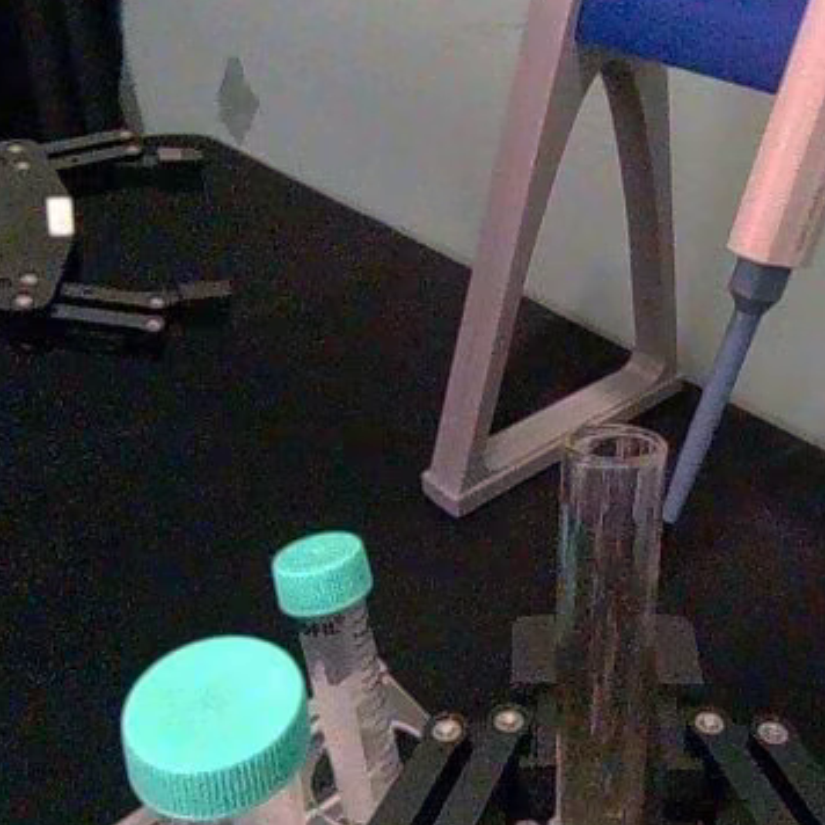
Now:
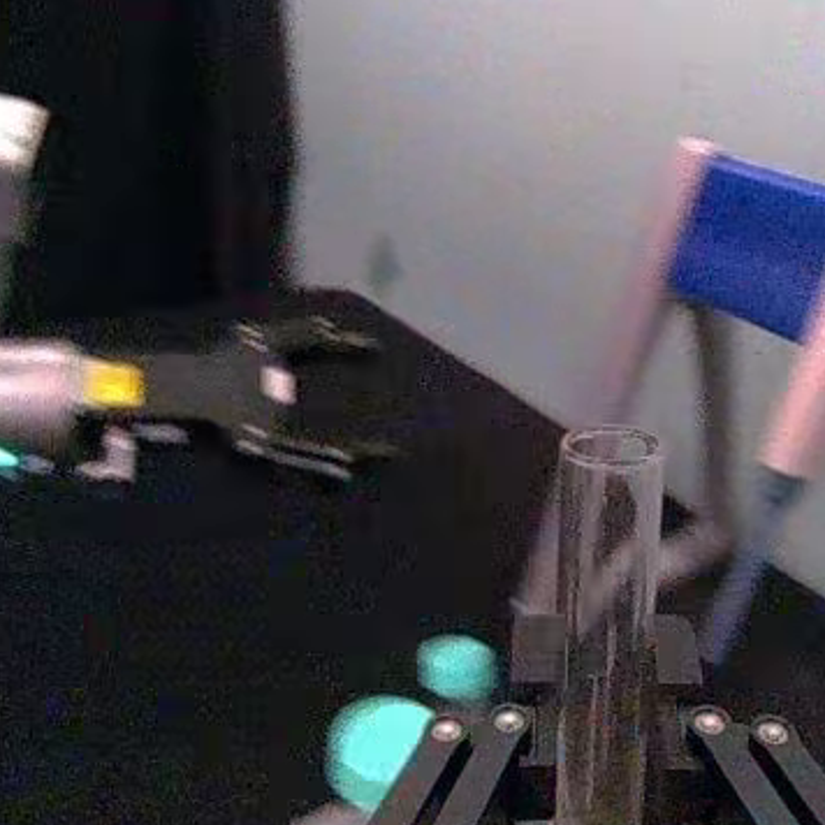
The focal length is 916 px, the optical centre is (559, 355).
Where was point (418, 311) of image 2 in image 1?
[284, 145]
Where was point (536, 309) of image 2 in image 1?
[420, 124]
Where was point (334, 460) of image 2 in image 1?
[139, 308]
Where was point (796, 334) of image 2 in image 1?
[760, 78]
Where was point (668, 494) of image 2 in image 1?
[596, 329]
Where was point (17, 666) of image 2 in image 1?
out of view
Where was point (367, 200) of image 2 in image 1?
[206, 14]
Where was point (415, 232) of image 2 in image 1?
[268, 47]
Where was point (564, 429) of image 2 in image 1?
[467, 266]
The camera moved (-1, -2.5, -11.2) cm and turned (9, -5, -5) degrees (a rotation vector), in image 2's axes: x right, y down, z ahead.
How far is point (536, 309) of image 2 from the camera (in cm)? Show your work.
In image 1: (420, 124)
Lens distortion: small
Corrected for the turn = (420, 124) rotated by (-9, 5, 5) degrees = (517, 266)
Shift in y = 266 - 309 = -43 px
Pixels from centre = 266 - 355 = -89 px
Depth = (focal length × move down - pixels from centre × move ahead) / shift = (916 × (-2.5) - (-89) × (-11.2)) / (-43) = (-2290 - 996.8) / (-43) = -3286.8 / (-43) = 76.4 cm
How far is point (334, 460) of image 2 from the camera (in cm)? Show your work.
In image 1: (139, 308)
Lens distortion: small
Corrected for the turn = (139, 308) rotated by (-9, 5, 5) degrees = (231, 419)
Shift in x = 231 - 334 = -103 px
Pixels from centre = 231 - 559 = -328 px
Depth = (focal length × move right - pixels from centre × move ahead) / shift = (916 × (-1) - (-328) × (-11.2)) / (-103) = (-916 - 3673.6) / (-103) = -4589.6 / (-103) = 44.6 cm
